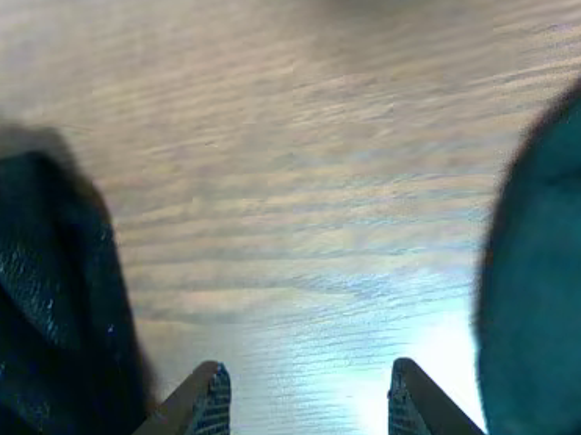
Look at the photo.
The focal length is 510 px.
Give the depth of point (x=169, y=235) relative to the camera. Approximately 27.9 centimeters.
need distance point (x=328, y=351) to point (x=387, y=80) That's roughly 14.1 centimeters.
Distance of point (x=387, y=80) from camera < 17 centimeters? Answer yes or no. No
